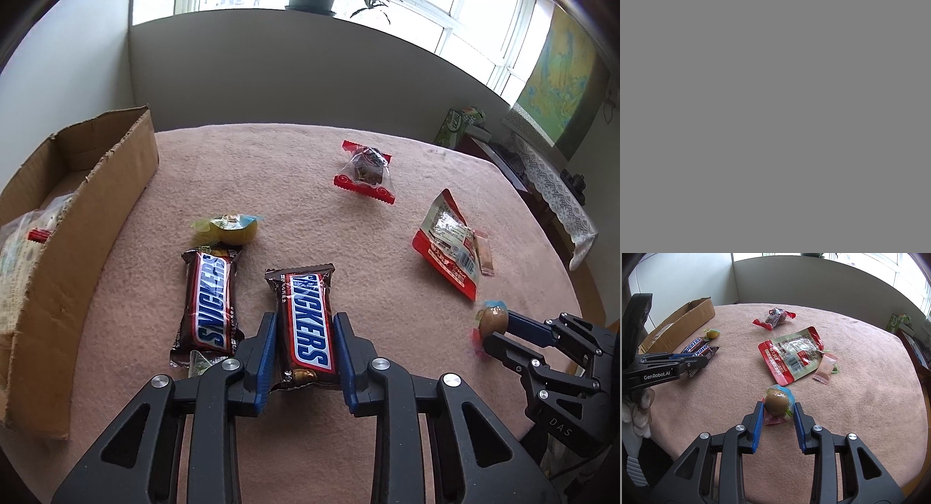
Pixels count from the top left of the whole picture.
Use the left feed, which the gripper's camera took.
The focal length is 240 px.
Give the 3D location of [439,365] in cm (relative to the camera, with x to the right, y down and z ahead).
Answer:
(8.9, 7.2, 12.8)

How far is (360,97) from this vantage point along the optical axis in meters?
0.64

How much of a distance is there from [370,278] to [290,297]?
7.1 centimetres

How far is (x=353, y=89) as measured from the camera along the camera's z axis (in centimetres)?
60.8

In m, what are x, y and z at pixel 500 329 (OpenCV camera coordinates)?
(0.152, 0.057, 0.133)

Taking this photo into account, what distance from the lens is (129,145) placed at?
124mm

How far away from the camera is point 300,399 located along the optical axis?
0.11 meters

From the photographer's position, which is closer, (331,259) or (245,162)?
(331,259)

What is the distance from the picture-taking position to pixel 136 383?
0.09m

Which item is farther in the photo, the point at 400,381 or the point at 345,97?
the point at 345,97

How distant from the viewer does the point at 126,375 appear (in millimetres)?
92

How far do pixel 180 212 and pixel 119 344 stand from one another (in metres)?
0.11

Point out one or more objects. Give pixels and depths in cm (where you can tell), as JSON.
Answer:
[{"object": "red-edged wrapped cake", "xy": [367, 172], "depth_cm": 19.8}, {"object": "cardboard box", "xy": [78, 241]}, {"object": "lace cloth", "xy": [558, 193]}, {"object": "yellow jelly cup", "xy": [228, 234], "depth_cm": 14.0}]

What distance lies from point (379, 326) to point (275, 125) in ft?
0.84

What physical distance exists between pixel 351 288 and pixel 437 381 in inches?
3.57

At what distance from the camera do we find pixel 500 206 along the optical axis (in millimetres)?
277

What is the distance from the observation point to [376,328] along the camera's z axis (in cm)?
13.9

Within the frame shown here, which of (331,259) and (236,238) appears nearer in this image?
(236,238)
